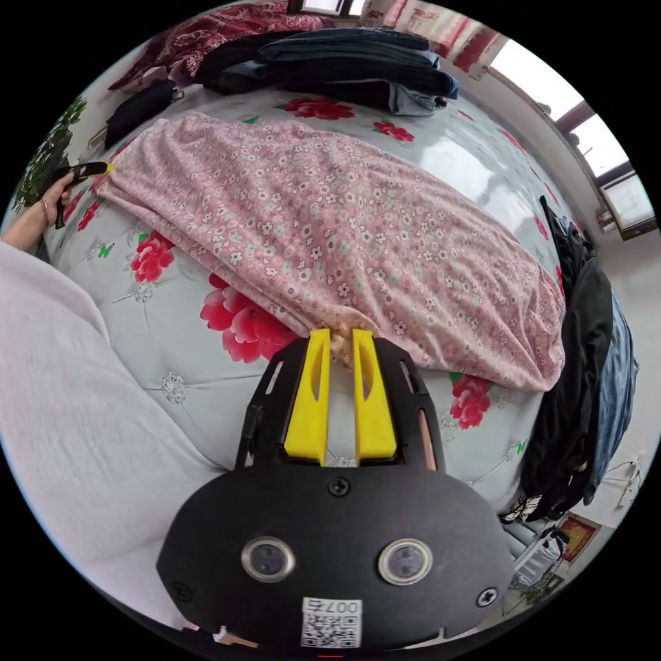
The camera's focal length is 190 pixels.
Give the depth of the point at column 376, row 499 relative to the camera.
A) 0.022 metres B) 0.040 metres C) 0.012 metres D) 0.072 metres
B
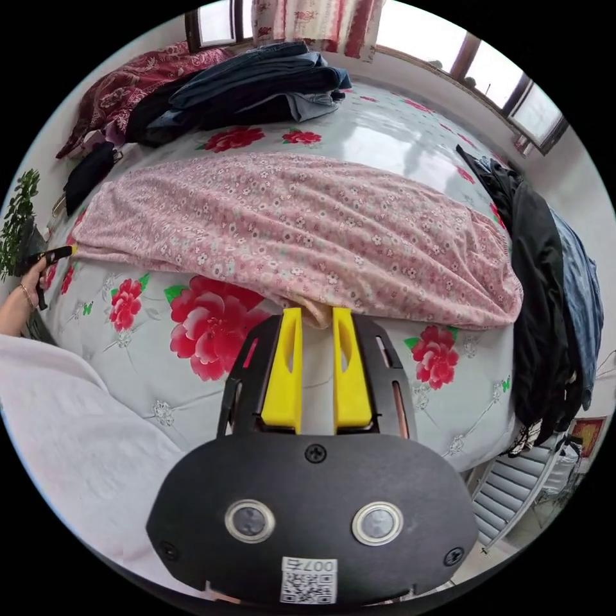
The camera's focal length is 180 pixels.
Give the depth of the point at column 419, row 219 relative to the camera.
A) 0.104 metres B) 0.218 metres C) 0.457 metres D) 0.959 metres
B
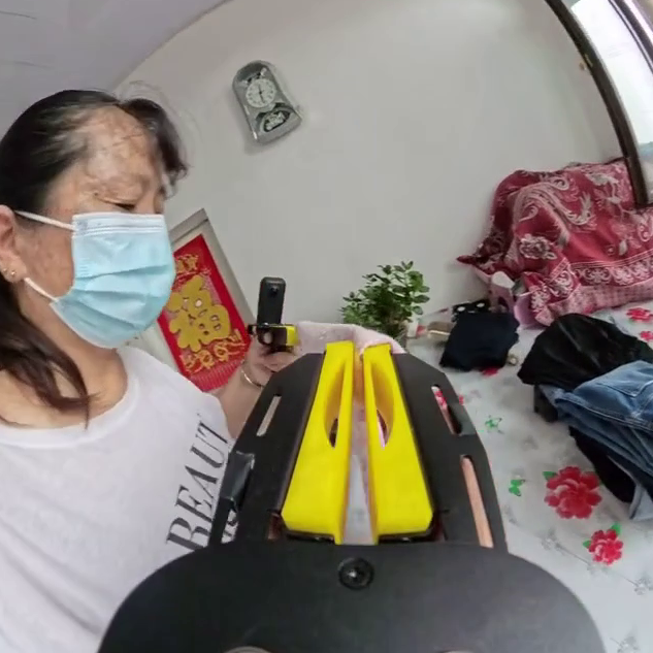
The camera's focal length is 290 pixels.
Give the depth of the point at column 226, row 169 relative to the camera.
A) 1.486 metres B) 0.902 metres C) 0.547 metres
A
